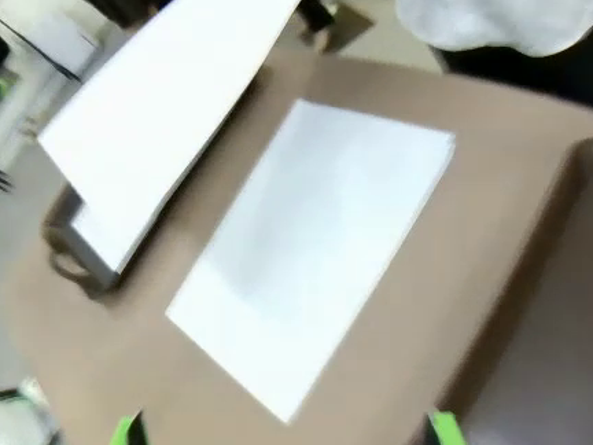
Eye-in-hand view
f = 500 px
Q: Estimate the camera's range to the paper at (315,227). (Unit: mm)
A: The camera is 486mm from the paper at (315,227).
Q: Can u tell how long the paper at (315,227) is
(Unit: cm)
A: It comes to about 30.2cm.
